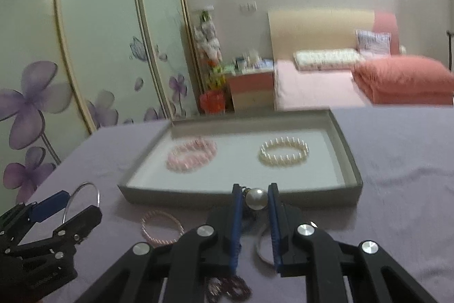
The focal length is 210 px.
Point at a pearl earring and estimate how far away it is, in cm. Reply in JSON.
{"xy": [255, 198], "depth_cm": 11.9}
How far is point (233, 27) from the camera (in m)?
2.04
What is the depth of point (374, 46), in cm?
177.9
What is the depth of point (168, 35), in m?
1.65
